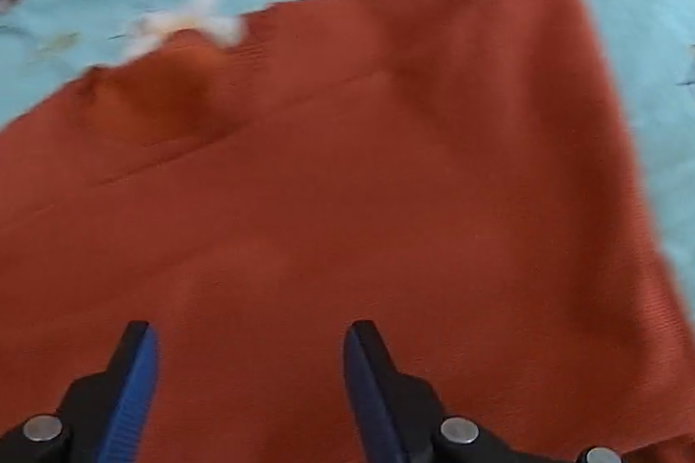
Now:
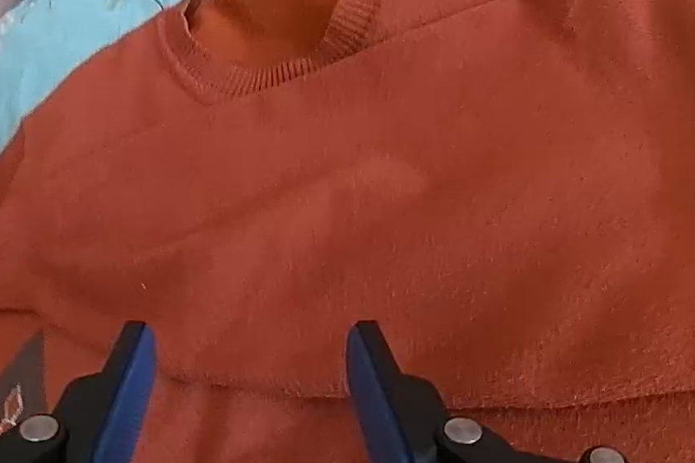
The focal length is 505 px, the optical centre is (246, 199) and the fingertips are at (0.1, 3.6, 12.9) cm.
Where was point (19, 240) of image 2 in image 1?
out of view
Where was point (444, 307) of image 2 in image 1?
[308, 392]
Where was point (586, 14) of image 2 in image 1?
[458, 89]
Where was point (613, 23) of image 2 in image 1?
[484, 98]
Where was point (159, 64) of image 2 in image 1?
[61, 138]
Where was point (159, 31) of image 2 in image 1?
[62, 105]
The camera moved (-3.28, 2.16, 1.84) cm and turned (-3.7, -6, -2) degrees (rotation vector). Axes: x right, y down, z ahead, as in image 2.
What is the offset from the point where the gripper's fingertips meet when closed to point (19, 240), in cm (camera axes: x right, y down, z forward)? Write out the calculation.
Same point in image 1: out of view, so can't triangulate
Depth by eye: about 29.2 cm
Right of the camera: about -14.2 cm
Down from the camera: about 2.6 cm
Offset = (right, down, depth) - fingertips = (-14.2, 2.6, 29.2) - (0.1, 3.6, 12.9) = (-14.3, -1.0, 16.3) cm
Between the fingers? no
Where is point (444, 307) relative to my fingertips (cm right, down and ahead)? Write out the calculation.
Same point in image 1: (308, 392)
Lens distortion: too large to triangulate
Depth by eye: about 16.4 cm
Right of the camera: about 6.9 cm
Down from the camera: about 3.8 cm
Offset = (right, down, depth) - fingertips = (6.9, 3.8, 16.4) - (0.1, 3.6, 12.9) = (6.8, 0.2, 3.5) cm
Between the fingers? no
